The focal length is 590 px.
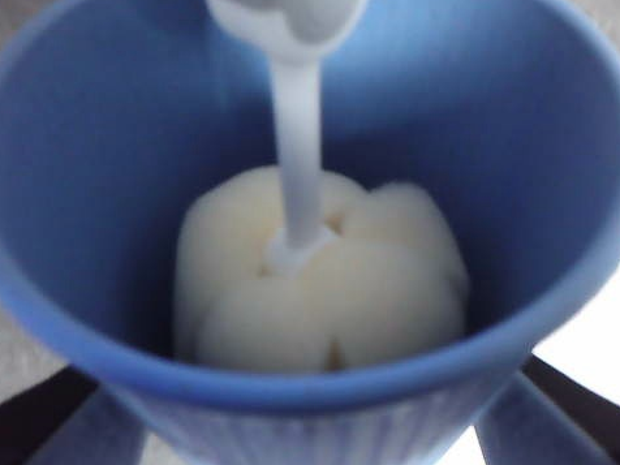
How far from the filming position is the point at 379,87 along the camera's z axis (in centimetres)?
10.7

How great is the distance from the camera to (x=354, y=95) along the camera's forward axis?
11.0cm

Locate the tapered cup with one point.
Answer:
[56,218]

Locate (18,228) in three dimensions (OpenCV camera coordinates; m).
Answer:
(-0.034, 0.000, 0.069)

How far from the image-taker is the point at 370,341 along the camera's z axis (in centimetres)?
9.3

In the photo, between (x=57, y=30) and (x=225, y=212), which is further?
(x=225, y=212)

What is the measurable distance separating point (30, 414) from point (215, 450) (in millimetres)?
32

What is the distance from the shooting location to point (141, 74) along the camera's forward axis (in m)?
0.095

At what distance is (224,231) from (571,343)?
0.703 m

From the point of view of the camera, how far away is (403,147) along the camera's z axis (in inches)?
4.49

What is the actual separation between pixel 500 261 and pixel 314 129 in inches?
1.53

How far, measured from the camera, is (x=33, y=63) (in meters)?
0.076

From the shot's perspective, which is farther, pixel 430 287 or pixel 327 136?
pixel 327 136

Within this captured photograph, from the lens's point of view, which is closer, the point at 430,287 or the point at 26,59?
the point at 26,59

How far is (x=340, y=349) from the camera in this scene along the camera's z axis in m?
0.093

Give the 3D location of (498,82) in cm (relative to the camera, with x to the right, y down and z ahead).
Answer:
(2.9, -2.3, 9.1)

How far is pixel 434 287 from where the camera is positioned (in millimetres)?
100

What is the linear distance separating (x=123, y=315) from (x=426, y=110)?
0.210 feet
